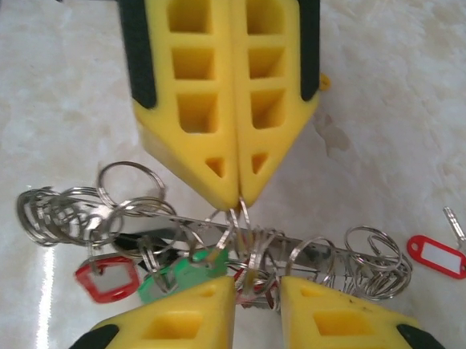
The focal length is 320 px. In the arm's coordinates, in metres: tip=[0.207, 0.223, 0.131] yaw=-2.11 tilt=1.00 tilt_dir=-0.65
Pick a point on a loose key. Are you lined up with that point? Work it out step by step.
Loose key: at (437, 256)
Going straight down, the gripper lands at: (225, 328)
Offset right in the image ≈ 0.158 m
Offset up in the image ≈ 0.050 m
Image right, in the arm's axes = (cos(yaw), sin(yaw)) = (cos(-2.11), sin(-2.11)) = (-0.513, -0.858)
Image up, in the arm's axes = (-sin(yaw), cos(yaw)) = (0.858, -0.513)
Move = offset right * image right + offset up * image up = 0.158 * (-0.513, -0.858) + 0.050 * (0.858, -0.513) = (-0.038, -0.161) m
New position = tip + move = (0.207, 0.223) + (-0.038, -0.161) = (0.169, 0.062) m
Distance to move = sqrt((-0.038)^2 + (-0.161)^2) = 0.165 m
Lined up (within 0.02 m)? 0.165 >= 0.02, so no
